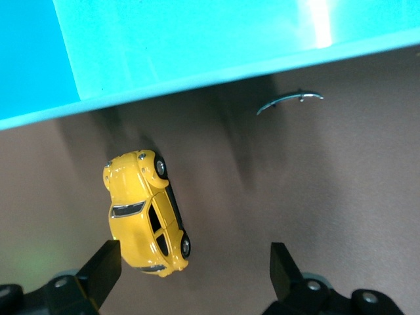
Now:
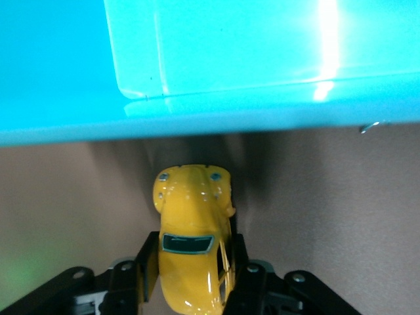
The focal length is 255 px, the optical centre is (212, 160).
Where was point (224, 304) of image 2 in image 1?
[167, 254]
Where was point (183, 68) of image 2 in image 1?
[123, 79]
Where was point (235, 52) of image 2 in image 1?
[158, 62]
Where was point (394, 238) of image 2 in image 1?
[297, 196]
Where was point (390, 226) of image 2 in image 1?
[293, 187]
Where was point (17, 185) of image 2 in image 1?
[15, 183]
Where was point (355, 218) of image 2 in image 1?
[266, 182]
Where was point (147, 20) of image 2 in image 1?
[94, 46]
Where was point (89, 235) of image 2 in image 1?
[73, 218]
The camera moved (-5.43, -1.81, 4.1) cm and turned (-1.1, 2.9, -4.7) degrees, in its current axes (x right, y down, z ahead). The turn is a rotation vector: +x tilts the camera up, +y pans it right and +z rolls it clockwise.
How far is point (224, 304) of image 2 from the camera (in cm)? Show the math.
In image 1: (167, 254)
Lens distortion: small
Corrected for the turn = (167, 254) rotated by (1.1, -2.9, 4.7) degrees = (147, 245)
Parallax in x = 147 - 224 = -77 px
Pixels from centre = 147 - 212 = -65 px
Depth = (focal length · move right - pixels from centre · move ahead) / parallax = (255 · (-5.43) - (-65) · 4.1) / (-77) = (-1384.65 - (-266.5)) / (-77) = -1118.15 / (-77) = 14.5 cm
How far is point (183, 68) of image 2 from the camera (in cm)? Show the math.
In image 1: (123, 79)
Lens distortion: small
Corrected for the turn = (123, 79) rotated by (1.1, -2.9, 4.7) degrees = (115, 64)
Parallax in x = 115 - 183 = -68 px
Pixels from centre = 115 - 212 = -97 px
Depth = (focal length · move right - pixels from centre · move ahead) / parallax = (255 · (-5.43) - (-97) · 4.1) / (-68) = (-1384.65 - (-397.7)) / (-68) = -986.95 / (-68) = 14.5 cm
